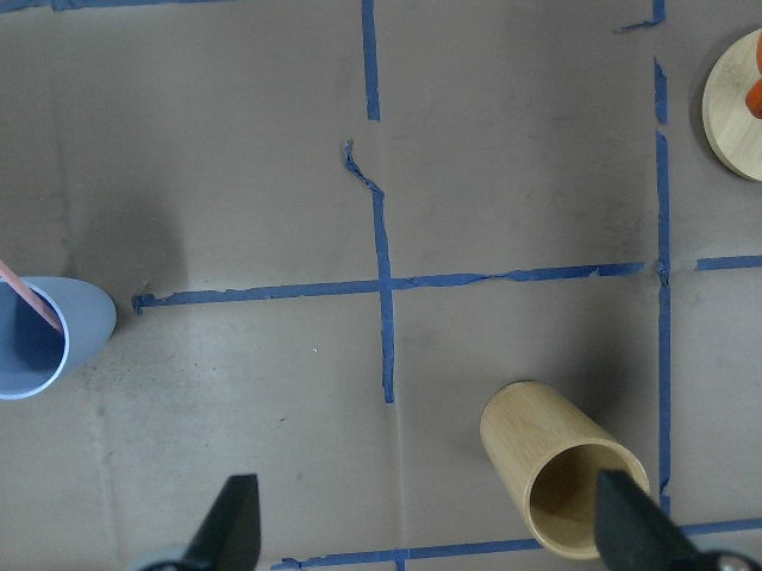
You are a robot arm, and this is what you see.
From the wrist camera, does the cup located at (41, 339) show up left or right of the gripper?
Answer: Should be left.
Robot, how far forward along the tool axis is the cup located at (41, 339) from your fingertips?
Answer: It's 10.5 in.
